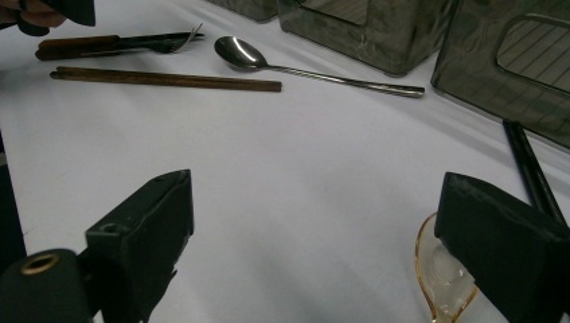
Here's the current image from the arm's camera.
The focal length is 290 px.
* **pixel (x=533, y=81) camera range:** 6.3 inches
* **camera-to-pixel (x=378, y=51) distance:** 8.9 inches
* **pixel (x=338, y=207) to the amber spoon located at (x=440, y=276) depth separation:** 1.2 inches
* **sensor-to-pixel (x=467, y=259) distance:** 3.1 inches
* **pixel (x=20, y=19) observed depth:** 10.7 inches
